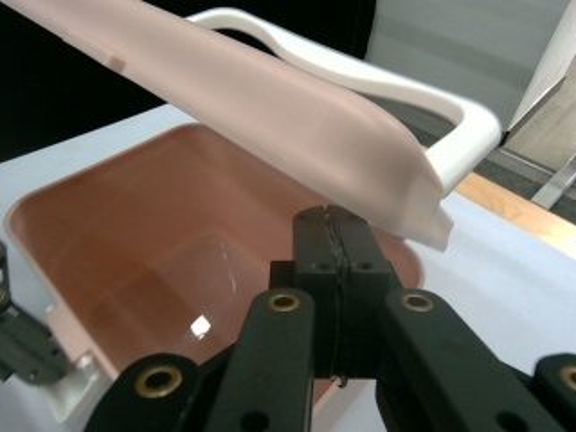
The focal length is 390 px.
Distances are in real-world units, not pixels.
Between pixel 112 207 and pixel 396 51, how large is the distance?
172.6cm

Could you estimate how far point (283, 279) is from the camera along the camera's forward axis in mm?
87

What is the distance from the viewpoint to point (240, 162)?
32.7 cm

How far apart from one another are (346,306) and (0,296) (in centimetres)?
18.3

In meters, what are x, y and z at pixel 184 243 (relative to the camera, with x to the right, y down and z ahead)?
(-0.099, 0.027, 0.377)

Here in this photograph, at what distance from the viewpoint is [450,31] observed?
5.019 feet

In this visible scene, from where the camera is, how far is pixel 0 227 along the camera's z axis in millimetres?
393

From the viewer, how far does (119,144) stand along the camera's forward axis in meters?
0.496

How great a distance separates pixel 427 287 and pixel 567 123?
1939mm

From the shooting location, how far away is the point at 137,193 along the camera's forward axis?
0.309 meters

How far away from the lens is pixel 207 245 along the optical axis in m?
0.383

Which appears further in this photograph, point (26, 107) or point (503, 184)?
point (503, 184)

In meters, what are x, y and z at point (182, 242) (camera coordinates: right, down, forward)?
(-0.101, 0.025, 0.376)

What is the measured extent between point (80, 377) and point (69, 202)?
0.428 feet

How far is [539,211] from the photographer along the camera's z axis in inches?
18.50

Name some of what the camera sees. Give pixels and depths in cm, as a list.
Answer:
- latch (78, 396): 18.4 cm
- open box (135, 224): 32.4 cm

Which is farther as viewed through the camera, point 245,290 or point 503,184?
point 503,184

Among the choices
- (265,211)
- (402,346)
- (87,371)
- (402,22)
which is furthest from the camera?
(402,22)
